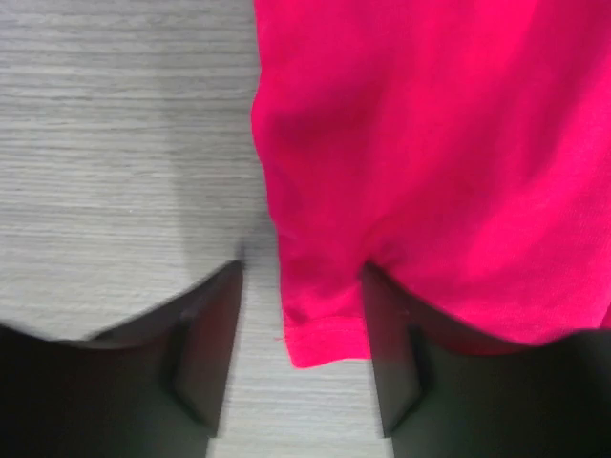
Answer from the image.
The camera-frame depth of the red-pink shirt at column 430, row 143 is 12cm.
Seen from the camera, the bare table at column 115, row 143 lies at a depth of 13cm.
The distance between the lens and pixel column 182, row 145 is 13cm.
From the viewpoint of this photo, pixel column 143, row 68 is 12cm away.
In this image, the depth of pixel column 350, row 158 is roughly 13cm.
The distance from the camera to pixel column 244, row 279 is 16cm.
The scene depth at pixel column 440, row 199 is 13cm.
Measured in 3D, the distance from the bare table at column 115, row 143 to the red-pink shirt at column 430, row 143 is 11cm.
